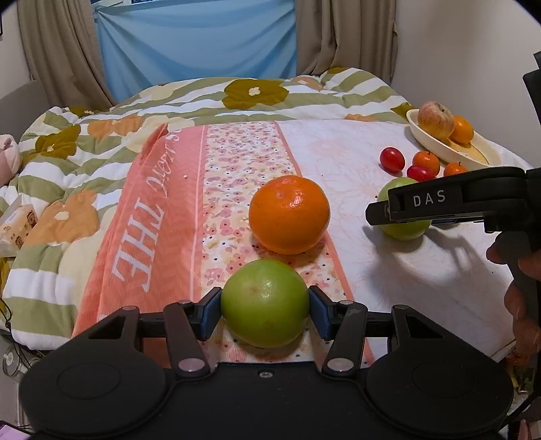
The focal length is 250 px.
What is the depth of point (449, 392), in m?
0.040
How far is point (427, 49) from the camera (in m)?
0.864
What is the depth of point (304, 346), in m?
0.148
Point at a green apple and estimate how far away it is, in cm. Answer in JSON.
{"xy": [265, 301], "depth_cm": 12.1}
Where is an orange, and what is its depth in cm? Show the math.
Pixel: (290, 210)
Opposite edges: (254, 235), (324, 193)
Apparent size = sqrt((324 - 254)^2 + (235 - 193)^2) = 82 px
Physical size: about 6.0 cm
Distance from the camera = focal length * physical size / apparent size = 250 * 6.0 / 82 = 18.3 cm
